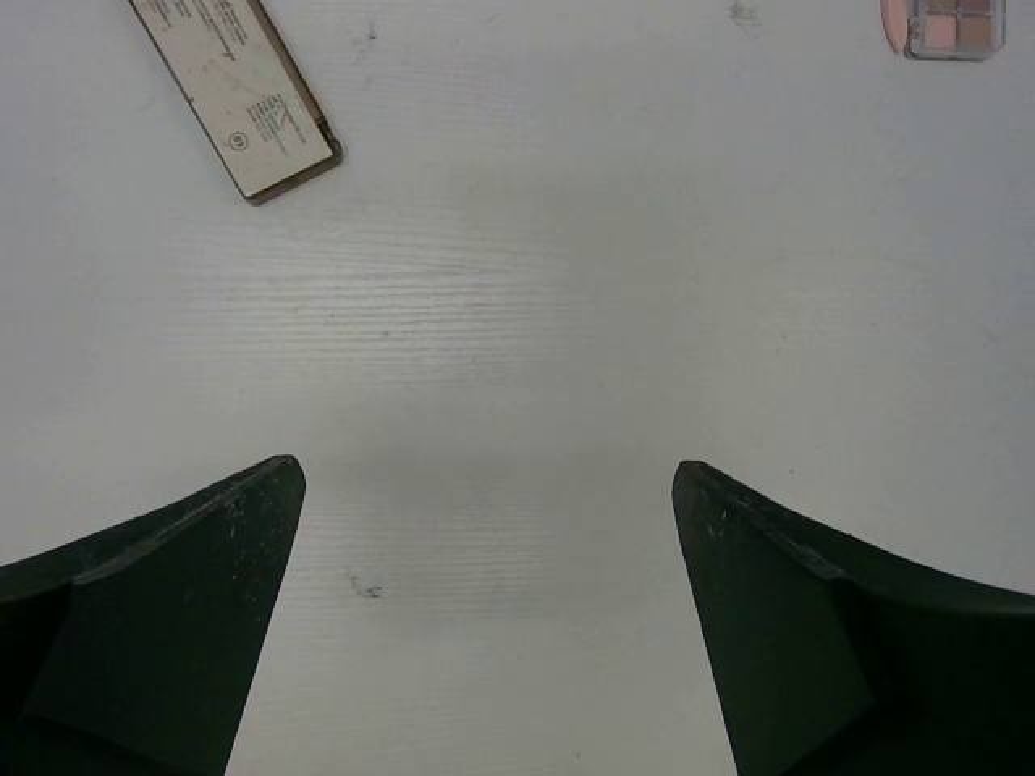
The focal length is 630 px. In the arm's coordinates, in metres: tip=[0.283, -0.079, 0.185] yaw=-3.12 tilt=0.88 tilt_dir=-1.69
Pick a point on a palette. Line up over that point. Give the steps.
Palette: pixel (946, 28)
Where the gripper would land: (445, 425)
Offset right in the image: about 0.271 m
Offset up in the image: about 0.214 m
Image right, in the arm's axes = (cos(yaw), sin(yaw)) = (cos(-3.12), sin(-3.12)) = (-1.000, -0.022)
Image up, in the arm's axes = (-sin(yaw), cos(yaw)) = (0.022, -1.000)
Move = offset right * image right + offset up * image up = 0.271 * (-1.000, -0.022) + 0.214 * (0.022, -1.000) = (-0.266, -0.220) m
Target = tip + move = (0.283, -0.079) + (-0.266, -0.220) = (0.017, -0.299) m
Distance to move = sqrt((-0.266)^2 + (-0.220)^2) = 0.345 m
Already lined up (within 0.02 m)? 0.345 >= 0.02, so no
